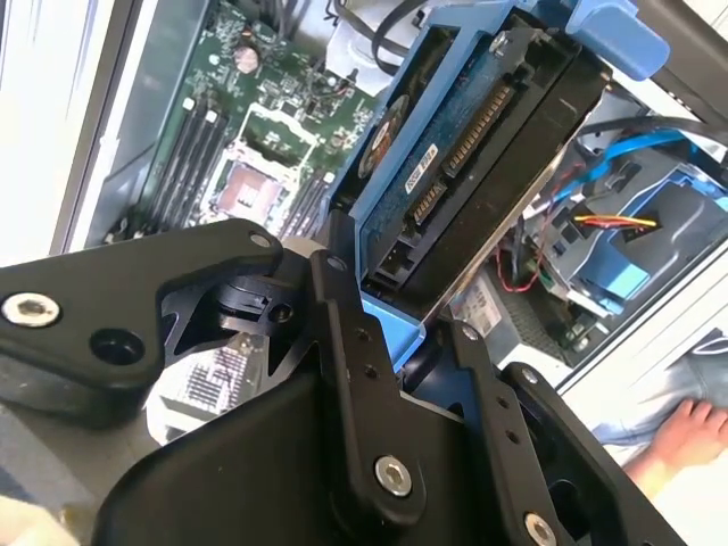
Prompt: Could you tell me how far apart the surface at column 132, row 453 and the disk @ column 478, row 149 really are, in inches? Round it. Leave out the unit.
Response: 4

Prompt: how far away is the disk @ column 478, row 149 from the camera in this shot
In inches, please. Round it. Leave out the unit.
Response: 4

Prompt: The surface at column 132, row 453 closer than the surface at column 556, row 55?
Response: yes

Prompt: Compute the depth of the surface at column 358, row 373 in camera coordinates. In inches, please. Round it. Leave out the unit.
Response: 3

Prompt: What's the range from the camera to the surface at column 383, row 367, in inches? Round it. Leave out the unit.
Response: 3

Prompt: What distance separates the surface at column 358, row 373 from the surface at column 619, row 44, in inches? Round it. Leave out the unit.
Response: 3

